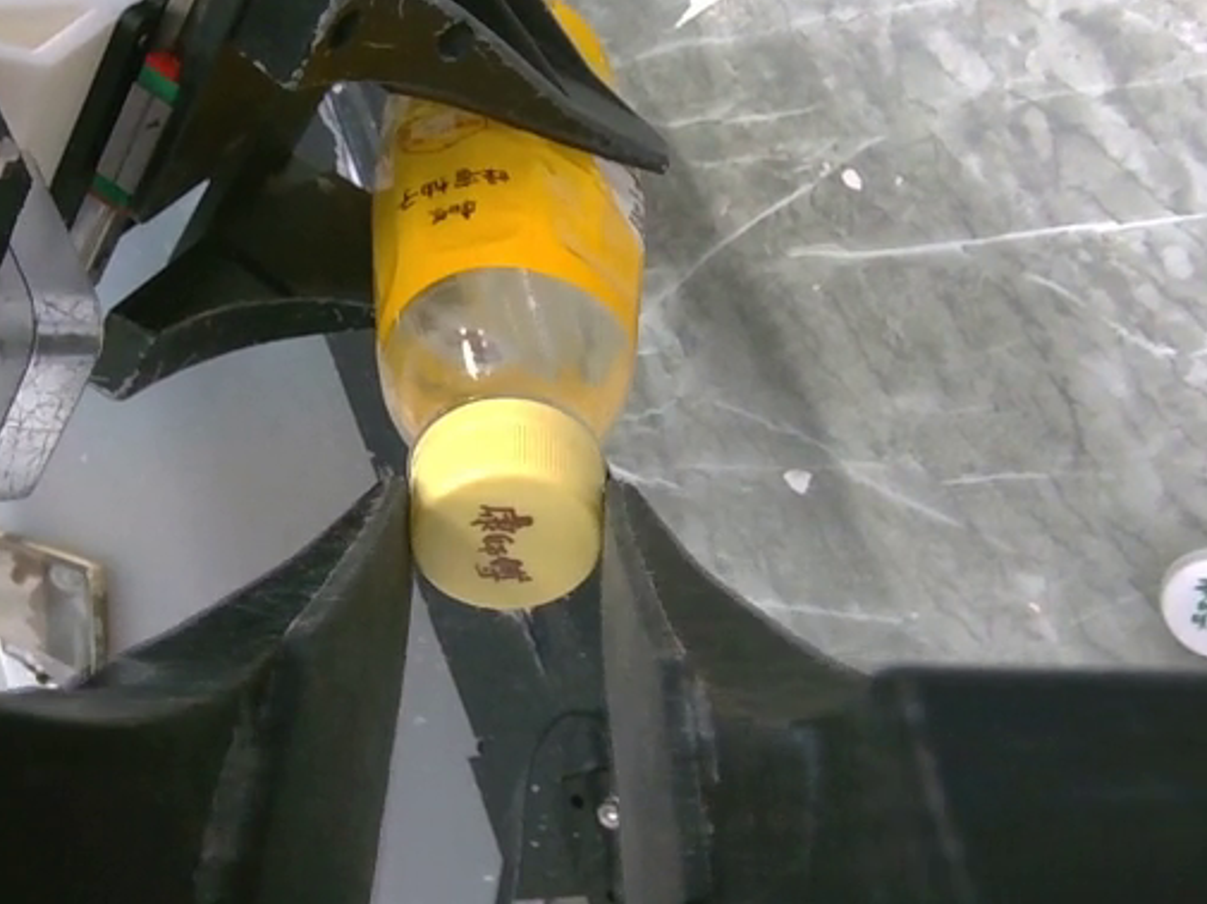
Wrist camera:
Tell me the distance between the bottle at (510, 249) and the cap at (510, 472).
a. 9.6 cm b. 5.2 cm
b

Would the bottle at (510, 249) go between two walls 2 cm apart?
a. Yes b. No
b

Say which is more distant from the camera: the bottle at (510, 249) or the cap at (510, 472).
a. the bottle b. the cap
a

